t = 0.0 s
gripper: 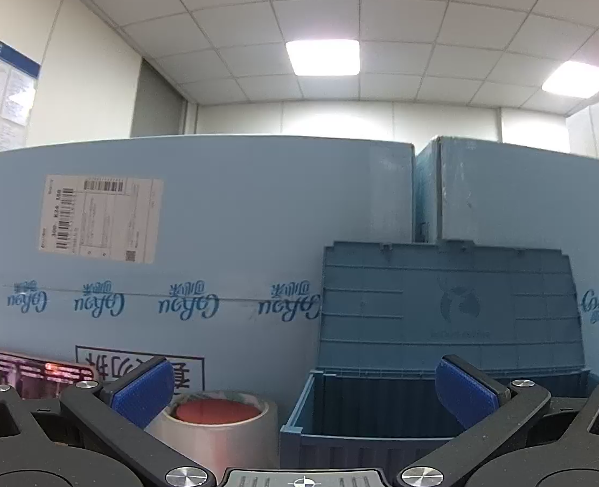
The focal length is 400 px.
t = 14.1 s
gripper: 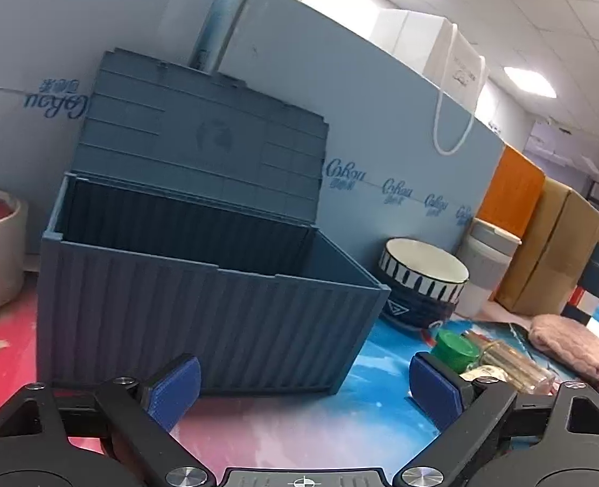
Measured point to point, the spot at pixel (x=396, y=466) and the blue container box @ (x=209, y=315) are 6.4 in apart.
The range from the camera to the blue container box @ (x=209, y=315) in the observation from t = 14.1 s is 8.4 in.
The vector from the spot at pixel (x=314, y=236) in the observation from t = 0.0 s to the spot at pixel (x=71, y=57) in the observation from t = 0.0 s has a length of 108.4 in.
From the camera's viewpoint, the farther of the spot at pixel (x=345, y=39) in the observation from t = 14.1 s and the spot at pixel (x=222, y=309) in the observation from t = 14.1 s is the spot at pixel (x=345, y=39) in the observation from t = 14.1 s.
